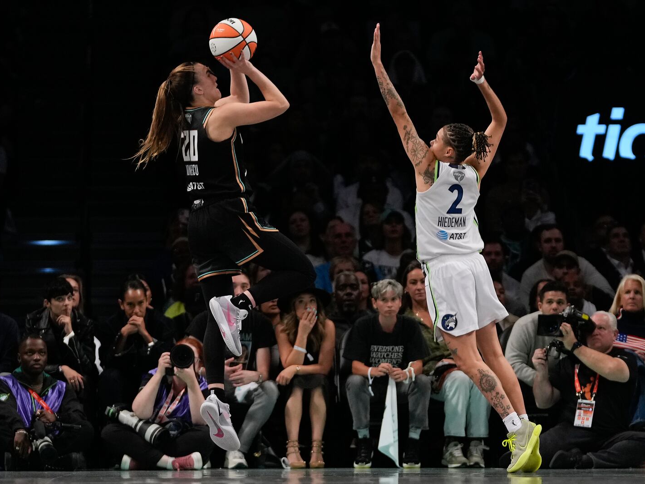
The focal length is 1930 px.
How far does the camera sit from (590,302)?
19.7 metres

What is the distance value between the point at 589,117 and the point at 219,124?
12642 millimetres

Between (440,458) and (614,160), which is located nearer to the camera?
(440,458)

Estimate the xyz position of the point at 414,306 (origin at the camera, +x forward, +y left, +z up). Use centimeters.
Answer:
(1875, -89, -63)

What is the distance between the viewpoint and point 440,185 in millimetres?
13051

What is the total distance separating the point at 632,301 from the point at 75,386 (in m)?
5.18

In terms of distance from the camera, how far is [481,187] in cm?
2337

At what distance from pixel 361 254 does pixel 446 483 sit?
11026mm

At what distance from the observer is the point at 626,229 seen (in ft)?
72.8

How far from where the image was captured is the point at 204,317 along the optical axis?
1754cm

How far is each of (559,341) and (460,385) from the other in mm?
2014

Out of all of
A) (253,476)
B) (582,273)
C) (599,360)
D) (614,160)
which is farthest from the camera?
(614,160)

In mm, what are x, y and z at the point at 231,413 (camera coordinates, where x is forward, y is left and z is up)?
(17333, 817, -1546)

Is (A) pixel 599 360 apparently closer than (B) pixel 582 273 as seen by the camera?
Yes

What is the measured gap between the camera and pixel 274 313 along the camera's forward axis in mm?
19033

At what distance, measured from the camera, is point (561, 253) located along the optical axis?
19.7 m

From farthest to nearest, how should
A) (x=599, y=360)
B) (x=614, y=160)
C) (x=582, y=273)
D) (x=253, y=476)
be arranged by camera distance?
1. (x=614, y=160)
2. (x=582, y=273)
3. (x=599, y=360)
4. (x=253, y=476)

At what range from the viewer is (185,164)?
12589 mm

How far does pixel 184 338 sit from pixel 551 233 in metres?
4.78

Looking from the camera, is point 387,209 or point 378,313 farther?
point 387,209

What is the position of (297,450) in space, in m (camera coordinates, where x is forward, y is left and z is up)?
(17.11, 0.22, -1.85)

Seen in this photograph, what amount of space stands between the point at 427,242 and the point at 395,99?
1.01 m

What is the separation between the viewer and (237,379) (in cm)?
1723
